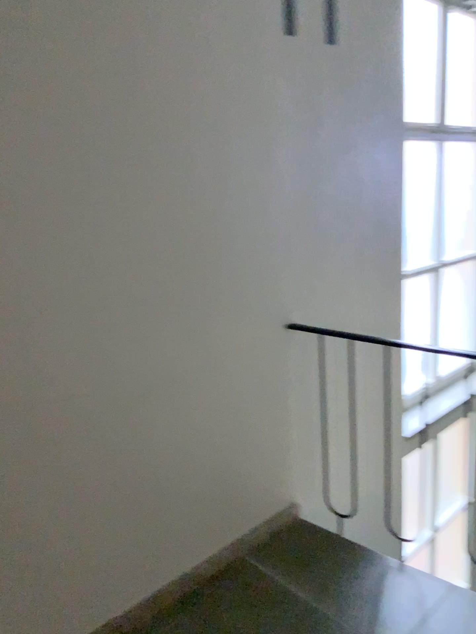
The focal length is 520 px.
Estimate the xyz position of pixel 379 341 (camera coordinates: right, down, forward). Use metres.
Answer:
(0.76, 0.17, 2.79)

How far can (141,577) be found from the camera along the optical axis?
190 centimetres

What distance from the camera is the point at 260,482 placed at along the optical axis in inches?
90.1

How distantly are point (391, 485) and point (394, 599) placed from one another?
1173 mm

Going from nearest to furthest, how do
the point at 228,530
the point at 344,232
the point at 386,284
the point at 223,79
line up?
the point at 223,79
the point at 228,530
the point at 344,232
the point at 386,284

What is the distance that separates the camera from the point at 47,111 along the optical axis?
1.46 metres

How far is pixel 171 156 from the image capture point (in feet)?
5.79

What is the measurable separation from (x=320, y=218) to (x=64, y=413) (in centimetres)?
137

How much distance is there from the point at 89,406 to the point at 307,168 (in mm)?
1325

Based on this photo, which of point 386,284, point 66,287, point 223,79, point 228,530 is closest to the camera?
point 66,287

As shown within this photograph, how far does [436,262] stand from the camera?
3.55 metres

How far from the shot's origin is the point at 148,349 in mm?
1804

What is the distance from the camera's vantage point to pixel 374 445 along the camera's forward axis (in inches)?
114

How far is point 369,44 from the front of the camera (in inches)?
95.2

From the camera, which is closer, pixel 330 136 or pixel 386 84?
pixel 330 136

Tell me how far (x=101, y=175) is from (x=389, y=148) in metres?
1.63

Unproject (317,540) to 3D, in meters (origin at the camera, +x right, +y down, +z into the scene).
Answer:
(0.34, 0.98, 2.23)

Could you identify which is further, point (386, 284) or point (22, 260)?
point (386, 284)

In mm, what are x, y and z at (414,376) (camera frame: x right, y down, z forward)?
(1235, 464, 3660)

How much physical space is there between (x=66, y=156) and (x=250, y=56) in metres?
0.85

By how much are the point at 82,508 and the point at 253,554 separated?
0.83 meters

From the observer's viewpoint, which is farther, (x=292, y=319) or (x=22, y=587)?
(x=292, y=319)

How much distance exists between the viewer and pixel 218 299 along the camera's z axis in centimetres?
200
